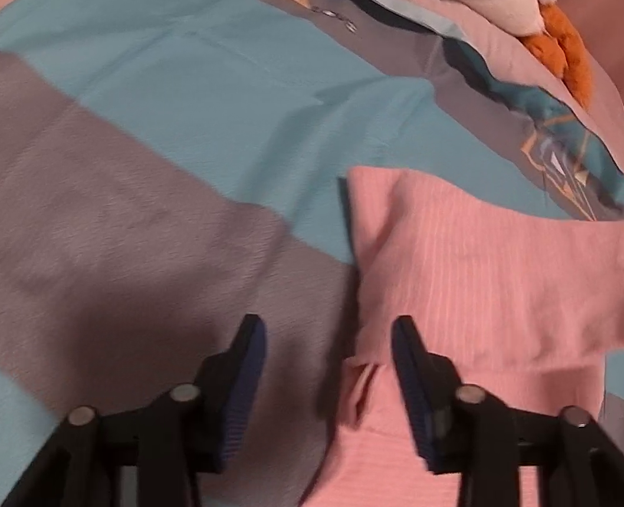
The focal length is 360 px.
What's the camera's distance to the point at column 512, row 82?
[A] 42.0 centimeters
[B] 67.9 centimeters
[A]
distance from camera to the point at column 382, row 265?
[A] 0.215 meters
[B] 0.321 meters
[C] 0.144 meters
[A]
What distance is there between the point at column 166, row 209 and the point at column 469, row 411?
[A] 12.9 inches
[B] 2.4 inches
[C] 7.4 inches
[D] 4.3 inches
[C]
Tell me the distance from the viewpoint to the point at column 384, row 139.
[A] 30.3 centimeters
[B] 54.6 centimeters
[A]
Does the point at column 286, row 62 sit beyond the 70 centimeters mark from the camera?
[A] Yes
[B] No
[B]
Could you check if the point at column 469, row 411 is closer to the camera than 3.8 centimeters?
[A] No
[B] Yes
[A]
